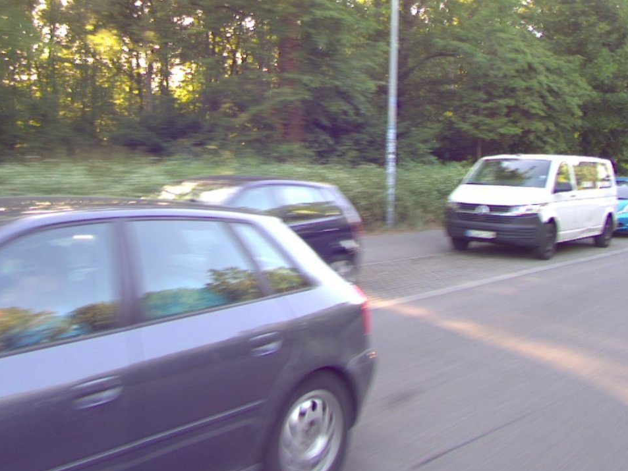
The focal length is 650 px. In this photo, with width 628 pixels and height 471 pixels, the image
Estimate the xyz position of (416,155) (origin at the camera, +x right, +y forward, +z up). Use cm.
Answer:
(346, 2340, 269)

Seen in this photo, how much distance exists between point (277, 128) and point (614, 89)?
16.1 m

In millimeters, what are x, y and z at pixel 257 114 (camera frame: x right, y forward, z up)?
(-1630, 18695, 3374)

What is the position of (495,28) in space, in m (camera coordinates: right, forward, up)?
(6.00, 22.77, 6.71)

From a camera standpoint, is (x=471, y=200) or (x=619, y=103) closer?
(x=471, y=200)

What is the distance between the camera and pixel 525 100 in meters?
23.4

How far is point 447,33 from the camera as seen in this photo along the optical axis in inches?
992

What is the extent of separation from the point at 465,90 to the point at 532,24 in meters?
3.48

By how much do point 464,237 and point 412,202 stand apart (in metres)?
3.15

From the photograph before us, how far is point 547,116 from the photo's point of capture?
24.4 metres

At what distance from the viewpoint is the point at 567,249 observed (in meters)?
14.6

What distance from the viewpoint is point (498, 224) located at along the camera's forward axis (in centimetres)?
1283

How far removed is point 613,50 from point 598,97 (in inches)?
94.3

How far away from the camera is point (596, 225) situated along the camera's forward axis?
14.9 m

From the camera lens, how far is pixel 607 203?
1542 cm

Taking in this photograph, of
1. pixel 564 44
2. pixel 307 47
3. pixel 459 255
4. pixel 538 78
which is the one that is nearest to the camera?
pixel 459 255

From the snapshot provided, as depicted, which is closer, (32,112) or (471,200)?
(471,200)

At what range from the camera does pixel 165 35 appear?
18174 millimetres

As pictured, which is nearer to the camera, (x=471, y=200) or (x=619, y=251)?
(x=471, y=200)

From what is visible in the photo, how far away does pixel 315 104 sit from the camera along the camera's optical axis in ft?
63.7

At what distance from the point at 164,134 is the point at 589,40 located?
16987 mm

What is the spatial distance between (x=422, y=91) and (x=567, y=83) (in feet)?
19.5

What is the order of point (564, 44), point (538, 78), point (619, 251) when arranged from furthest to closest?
point (564, 44) → point (538, 78) → point (619, 251)
